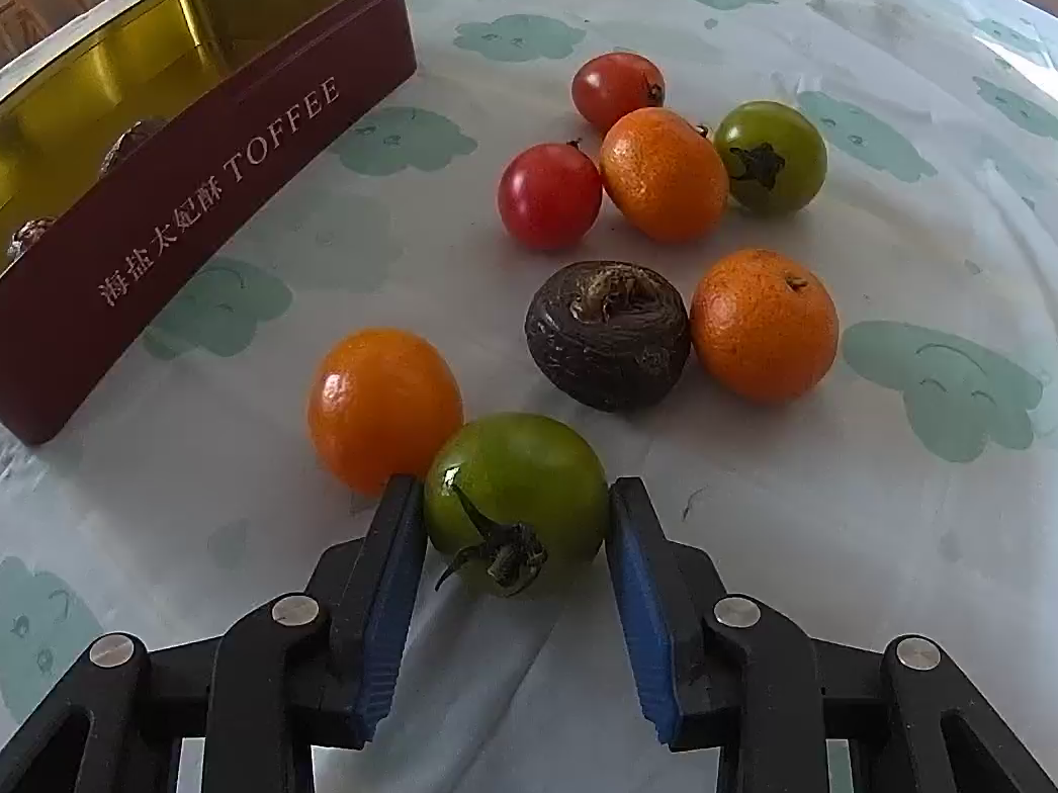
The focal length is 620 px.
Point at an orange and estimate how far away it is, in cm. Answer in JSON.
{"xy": [383, 397], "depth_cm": 12.4}
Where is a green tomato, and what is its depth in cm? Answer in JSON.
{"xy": [518, 506], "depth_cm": 10.2}
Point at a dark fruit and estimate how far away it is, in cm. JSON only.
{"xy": [608, 328], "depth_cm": 13.8}
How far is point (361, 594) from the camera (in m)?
0.08
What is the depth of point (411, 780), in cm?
9.9
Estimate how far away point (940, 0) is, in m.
0.32
